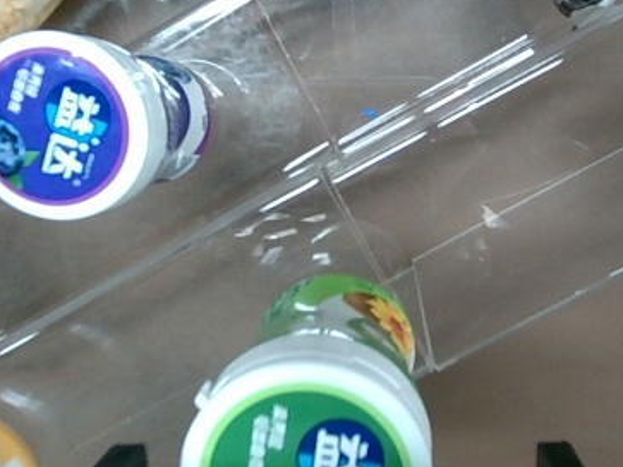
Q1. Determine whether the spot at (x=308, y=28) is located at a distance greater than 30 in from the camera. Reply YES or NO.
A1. NO

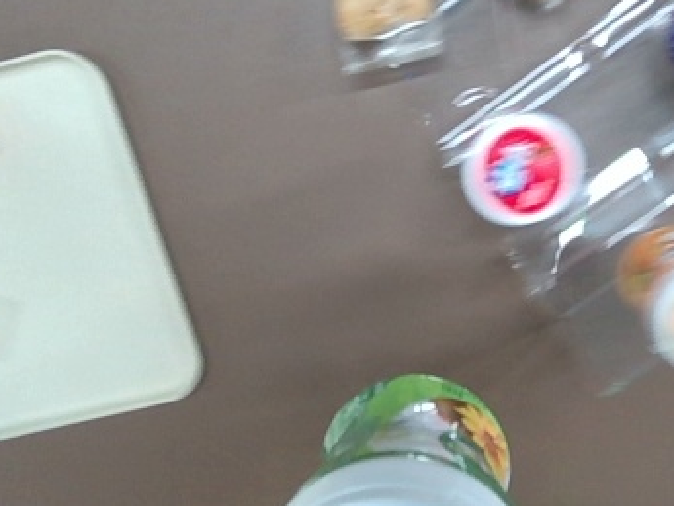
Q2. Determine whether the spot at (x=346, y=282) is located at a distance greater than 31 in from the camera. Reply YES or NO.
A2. NO

